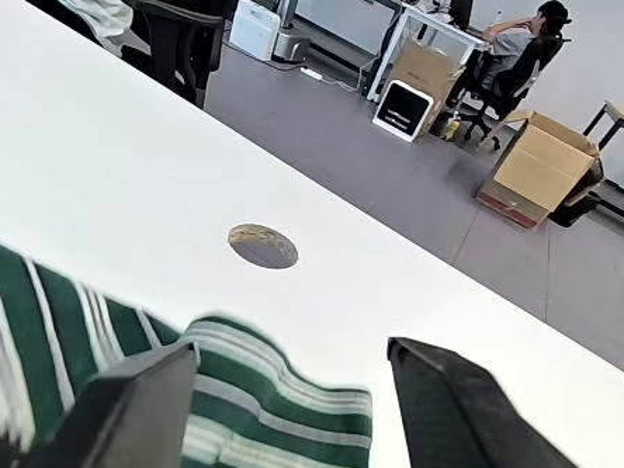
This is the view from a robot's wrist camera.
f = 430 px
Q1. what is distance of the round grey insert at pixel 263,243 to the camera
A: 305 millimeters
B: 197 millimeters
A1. A

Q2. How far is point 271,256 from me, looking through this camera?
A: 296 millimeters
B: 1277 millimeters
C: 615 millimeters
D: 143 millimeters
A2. A

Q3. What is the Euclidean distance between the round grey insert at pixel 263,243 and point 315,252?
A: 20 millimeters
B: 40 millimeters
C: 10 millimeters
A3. B

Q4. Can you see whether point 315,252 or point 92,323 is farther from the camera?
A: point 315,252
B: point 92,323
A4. A

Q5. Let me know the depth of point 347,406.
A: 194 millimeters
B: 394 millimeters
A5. A

